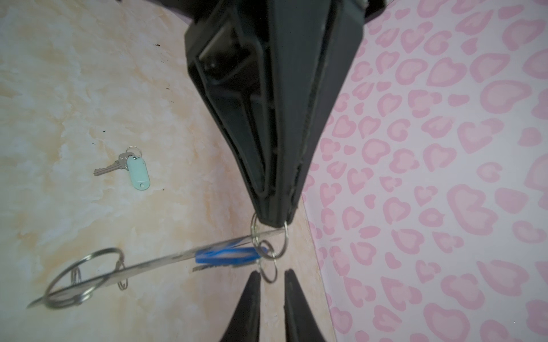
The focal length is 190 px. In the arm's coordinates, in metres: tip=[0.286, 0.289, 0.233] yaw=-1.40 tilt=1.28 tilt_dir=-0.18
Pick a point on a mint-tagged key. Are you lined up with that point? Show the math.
Mint-tagged key: pixel (137, 171)
Going straight down, the gripper lands at: (122, 307)
Error right in the picture ≈ -0.046 m (measured parallel to the ground, though from here the point appears right of the landing spot)
Error up in the picture ≈ 0.149 m
Picture right, in the arm's axes = (cos(yaw), sin(yaw)) = (cos(-1.40), sin(-1.40)) = (0.170, -0.985)
Picture up, in the arm's axes = (-sin(yaw), cos(yaw)) = (0.985, 0.170)
Move = error right × picture right + error up × picture up = -0.046 × (0.170, -0.985) + 0.149 × (0.985, 0.170) = (0.139, 0.071) m
Target = tip + move = (0.286, 0.289) + (0.139, 0.071) = (0.425, 0.360) m
Distance to move = √(0.139² + 0.071²) = 0.156 m
Lined up (within 0.02 m)? 0.156 ≥ 0.02, so no
